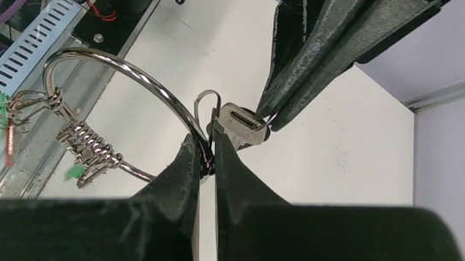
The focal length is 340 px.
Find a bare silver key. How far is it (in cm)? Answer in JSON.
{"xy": [247, 132], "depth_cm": 15.2}
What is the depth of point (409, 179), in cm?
78.1
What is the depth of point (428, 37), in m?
0.75
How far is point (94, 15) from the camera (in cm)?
50.4
